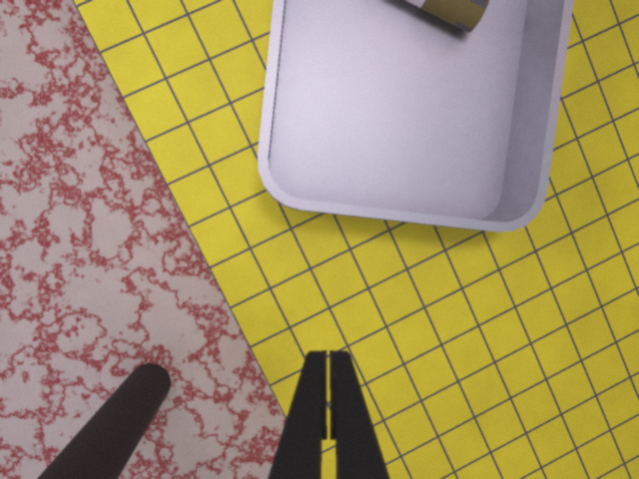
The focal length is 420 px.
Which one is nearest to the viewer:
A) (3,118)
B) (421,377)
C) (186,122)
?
(186,122)

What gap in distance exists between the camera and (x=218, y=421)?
3.067 ft

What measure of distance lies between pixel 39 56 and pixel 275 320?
35.33 inches

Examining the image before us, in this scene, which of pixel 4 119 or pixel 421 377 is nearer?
pixel 421 377

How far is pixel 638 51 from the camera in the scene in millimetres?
279

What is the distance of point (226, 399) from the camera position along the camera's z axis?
93.3 cm

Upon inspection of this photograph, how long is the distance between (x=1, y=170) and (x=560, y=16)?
99.7cm

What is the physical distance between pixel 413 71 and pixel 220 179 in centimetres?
13.7

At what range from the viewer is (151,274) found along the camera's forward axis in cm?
89.9

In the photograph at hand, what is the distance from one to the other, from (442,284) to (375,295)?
45 mm

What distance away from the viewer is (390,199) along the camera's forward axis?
0.265 m

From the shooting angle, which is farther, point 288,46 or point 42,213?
point 42,213

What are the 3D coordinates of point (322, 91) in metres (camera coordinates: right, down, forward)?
(0.002, -0.090, 0.256)

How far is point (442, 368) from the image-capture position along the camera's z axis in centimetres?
27.9

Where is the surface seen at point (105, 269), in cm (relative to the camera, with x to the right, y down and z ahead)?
(-45.2, 6.4, 88.8)

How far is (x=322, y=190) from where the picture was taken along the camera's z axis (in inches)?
10.23

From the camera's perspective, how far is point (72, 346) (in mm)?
891
